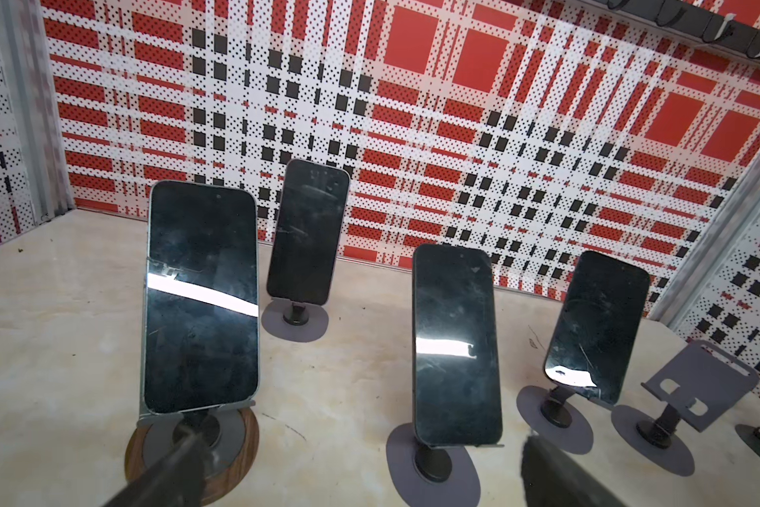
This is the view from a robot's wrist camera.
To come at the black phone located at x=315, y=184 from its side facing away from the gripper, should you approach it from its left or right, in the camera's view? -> left
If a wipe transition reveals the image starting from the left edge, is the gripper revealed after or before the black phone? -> after
